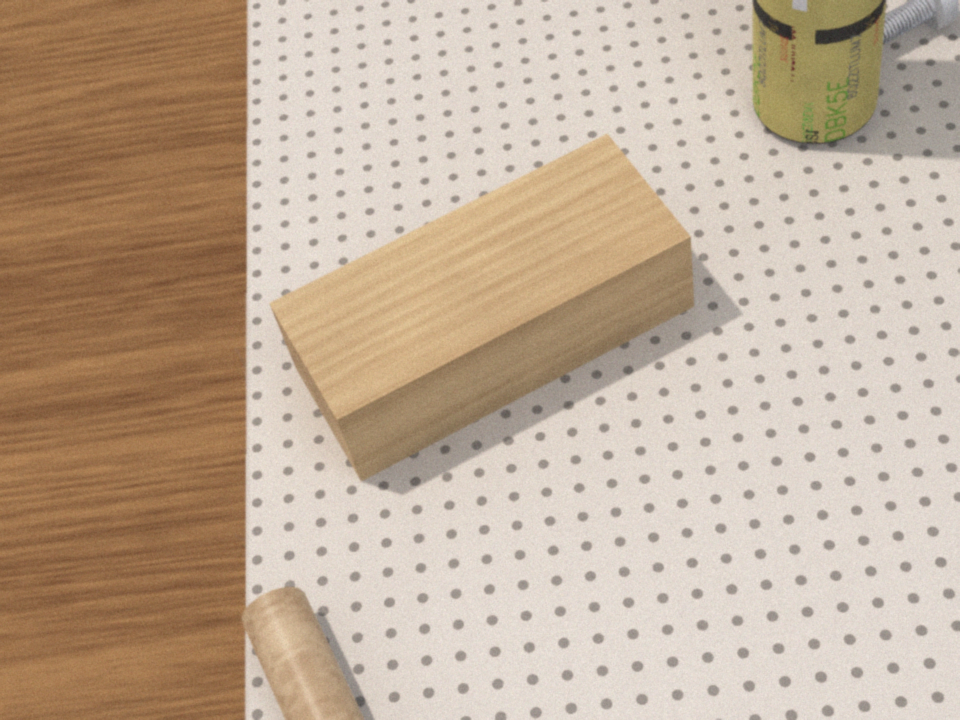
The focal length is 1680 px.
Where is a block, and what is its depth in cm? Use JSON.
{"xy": [486, 304], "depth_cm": 63.5}
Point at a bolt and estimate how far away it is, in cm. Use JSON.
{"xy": [918, 16], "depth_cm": 72.9}
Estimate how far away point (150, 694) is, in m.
1.412
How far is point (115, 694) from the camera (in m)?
1.416
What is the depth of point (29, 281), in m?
1.682
